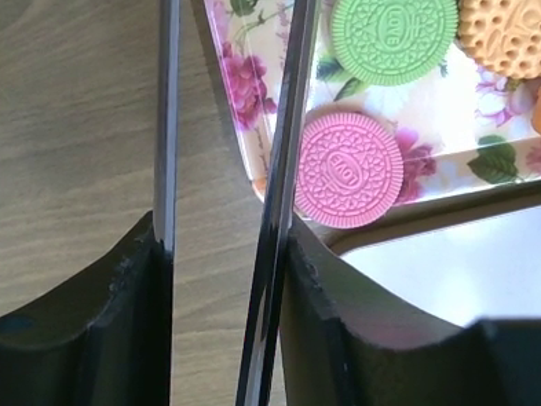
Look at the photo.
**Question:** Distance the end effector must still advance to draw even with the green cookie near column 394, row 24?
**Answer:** About 7.6 centimetres

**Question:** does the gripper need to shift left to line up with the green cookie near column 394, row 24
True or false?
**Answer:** False

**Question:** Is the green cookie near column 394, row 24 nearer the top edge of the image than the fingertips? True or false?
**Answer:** True

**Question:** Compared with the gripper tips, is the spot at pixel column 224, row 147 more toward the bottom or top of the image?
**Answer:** Top

